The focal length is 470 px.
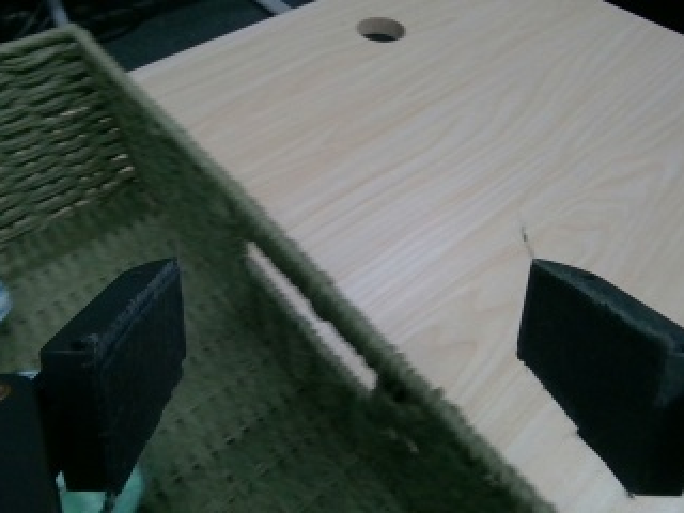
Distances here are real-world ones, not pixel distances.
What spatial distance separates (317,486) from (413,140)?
0.266 meters

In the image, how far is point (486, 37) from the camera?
478 millimetres

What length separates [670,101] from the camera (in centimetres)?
43.7

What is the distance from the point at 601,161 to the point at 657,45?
0.211 m

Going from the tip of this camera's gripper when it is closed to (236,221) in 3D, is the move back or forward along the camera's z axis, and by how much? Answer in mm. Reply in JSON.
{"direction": "forward", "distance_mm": 65}

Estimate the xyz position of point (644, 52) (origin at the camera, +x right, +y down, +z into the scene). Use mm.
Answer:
(303, -205, 483)

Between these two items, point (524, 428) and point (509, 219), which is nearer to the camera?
point (524, 428)

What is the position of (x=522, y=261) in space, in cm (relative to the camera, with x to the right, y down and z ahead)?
(11.9, 0.4, 31.4)

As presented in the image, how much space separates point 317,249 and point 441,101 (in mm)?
195

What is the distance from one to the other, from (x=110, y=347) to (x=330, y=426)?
186mm

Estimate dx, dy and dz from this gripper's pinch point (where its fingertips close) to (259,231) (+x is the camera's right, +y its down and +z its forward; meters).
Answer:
(-0.031, -0.016, 0.049)

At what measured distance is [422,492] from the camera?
18.0 cm

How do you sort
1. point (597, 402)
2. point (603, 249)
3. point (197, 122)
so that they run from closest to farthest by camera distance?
point (597, 402) < point (603, 249) < point (197, 122)

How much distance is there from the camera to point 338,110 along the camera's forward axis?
39.3 centimetres

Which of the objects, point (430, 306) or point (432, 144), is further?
point (432, 144)

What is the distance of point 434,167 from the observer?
360 mm

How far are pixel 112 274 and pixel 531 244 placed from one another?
0.274 metres

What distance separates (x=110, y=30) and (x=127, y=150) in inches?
67.53

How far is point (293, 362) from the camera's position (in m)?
0.230

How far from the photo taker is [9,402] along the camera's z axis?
5.8 cm

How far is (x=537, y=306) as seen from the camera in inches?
3.75

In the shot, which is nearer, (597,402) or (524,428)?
(597,402)

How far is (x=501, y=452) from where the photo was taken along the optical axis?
243 mm

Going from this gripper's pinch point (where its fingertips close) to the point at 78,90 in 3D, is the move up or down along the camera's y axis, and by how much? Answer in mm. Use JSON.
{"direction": "up", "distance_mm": 101}

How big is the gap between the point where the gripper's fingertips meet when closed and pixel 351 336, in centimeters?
3.8

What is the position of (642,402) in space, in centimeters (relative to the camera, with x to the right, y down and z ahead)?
(4.4, 2.2, 7.1)

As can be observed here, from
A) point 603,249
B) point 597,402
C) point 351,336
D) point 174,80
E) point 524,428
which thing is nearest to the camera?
point 597,402
